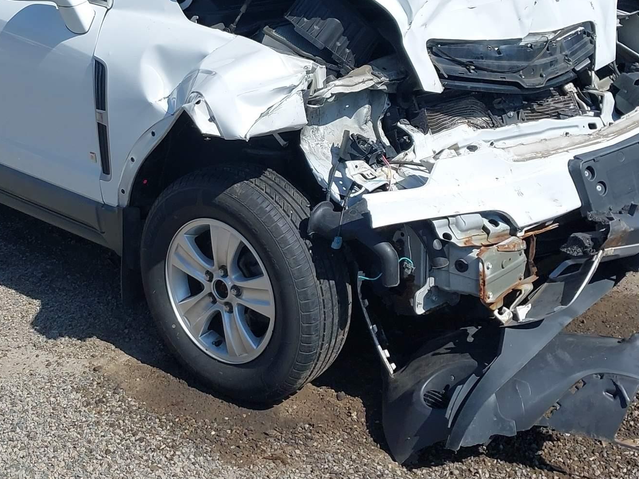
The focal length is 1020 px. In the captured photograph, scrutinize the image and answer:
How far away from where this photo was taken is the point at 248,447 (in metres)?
3.50

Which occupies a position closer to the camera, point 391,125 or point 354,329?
point 391,125

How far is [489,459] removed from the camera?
11.3 ft

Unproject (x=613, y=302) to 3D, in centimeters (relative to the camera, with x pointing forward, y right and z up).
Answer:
(458, 126, -27)

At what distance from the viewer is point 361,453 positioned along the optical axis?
3478mm

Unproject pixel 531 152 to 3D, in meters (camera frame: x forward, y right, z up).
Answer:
(3.31, 0.67, 0.28)

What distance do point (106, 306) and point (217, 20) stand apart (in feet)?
4.78

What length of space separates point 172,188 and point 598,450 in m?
1.68

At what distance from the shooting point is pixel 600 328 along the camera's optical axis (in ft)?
14.2

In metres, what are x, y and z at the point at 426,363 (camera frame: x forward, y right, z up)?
(3.48, 0.35, -0.41)

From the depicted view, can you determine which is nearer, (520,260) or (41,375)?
(520,260)

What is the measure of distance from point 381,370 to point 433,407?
344 mm

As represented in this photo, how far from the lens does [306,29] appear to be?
343 cm

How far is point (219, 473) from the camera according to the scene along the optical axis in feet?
11.0

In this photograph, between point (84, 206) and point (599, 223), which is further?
point (84, 206)

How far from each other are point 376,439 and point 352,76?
1228 millimetres

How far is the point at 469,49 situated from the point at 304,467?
4.88ft

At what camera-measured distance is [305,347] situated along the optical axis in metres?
3.39

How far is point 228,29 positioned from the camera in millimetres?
3613

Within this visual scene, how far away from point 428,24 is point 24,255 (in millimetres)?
2577

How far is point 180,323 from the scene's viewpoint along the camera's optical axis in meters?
3.76
